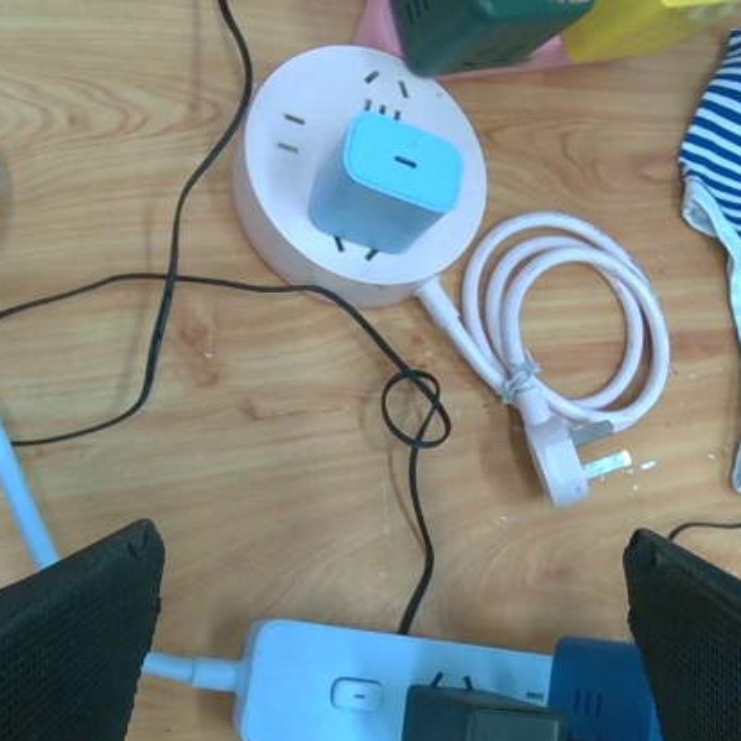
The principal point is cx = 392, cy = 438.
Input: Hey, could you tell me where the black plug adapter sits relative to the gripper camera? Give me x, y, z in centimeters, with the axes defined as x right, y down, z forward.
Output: (2.8, 9.0, 23.1)
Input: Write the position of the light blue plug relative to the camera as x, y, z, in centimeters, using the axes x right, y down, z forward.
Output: (0.0, -8.8, 25.7)
